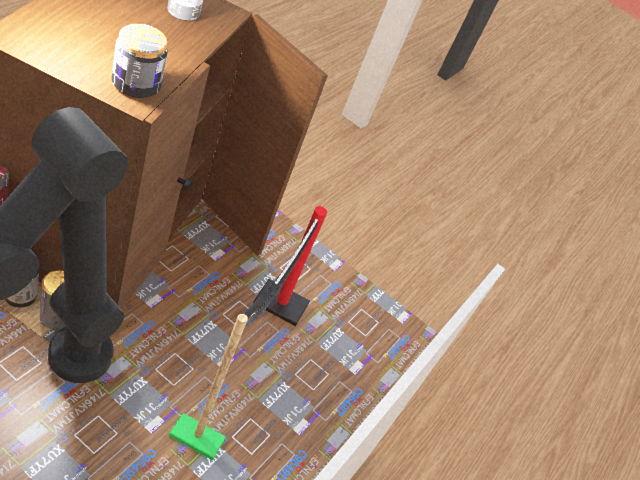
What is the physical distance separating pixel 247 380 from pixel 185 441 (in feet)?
0.672

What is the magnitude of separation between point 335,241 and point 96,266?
5.358 feet

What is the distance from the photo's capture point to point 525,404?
262.9 centimetres

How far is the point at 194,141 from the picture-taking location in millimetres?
1821

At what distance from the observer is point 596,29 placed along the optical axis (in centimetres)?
480.6

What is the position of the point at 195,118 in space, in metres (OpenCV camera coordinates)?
(-0.241, -0.235, 1.505)

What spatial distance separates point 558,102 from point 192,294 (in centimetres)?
289.2

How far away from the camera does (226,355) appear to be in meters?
1.313

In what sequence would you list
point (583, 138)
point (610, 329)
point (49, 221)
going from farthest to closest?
point (583, 138) → point (610, 329) → point (49, 221)

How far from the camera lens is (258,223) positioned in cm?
183.8

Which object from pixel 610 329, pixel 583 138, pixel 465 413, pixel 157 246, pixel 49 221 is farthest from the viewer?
pixel 583 138

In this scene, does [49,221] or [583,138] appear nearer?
[49,221]

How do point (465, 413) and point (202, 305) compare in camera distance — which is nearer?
point (202, 305)

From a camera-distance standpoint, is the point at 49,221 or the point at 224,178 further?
the point at 224,178

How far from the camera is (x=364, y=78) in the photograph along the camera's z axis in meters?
3.251

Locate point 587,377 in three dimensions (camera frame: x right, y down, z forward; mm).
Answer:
(964, 496, 2800)

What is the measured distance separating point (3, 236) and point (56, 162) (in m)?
0.134

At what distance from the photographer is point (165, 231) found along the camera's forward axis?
67.19 inches

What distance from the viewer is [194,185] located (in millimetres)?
1938

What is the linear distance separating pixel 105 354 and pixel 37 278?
0.211 metres

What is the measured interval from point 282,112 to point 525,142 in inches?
92.24

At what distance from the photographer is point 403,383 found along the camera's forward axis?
1418 millimetres

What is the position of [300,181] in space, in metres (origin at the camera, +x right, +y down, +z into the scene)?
(-0.076, -0.229, 3.045)
